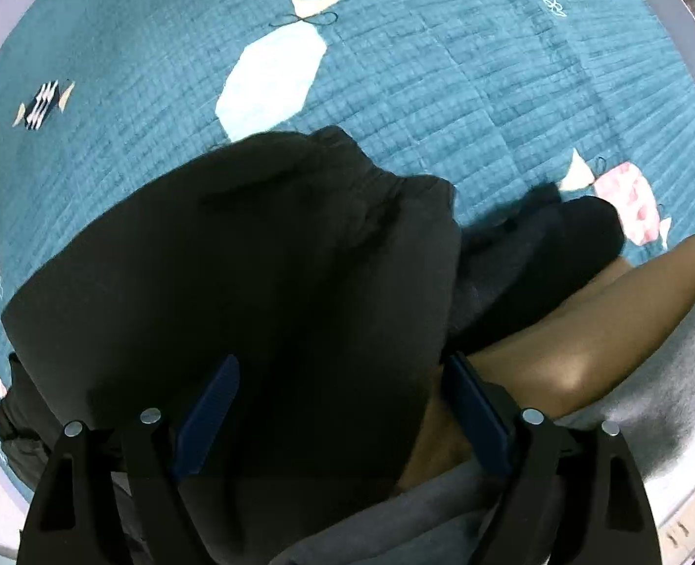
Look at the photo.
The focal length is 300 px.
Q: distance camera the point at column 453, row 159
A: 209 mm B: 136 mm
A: A: 209 mm
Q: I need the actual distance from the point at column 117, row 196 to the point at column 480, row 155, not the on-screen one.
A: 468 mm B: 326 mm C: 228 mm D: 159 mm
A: B: 326 mm
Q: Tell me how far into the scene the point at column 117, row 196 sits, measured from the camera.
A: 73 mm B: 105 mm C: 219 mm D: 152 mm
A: C: 219 mm
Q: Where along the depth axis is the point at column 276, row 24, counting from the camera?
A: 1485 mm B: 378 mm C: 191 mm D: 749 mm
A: C: 191 mm
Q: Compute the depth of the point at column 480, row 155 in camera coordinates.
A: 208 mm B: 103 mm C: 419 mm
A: A: 208 mm
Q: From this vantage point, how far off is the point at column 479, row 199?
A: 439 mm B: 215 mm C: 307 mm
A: B: 215 mm
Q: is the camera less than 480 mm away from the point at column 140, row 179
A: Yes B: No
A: A: Yes
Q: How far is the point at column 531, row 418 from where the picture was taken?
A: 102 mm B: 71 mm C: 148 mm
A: B: 71 mm
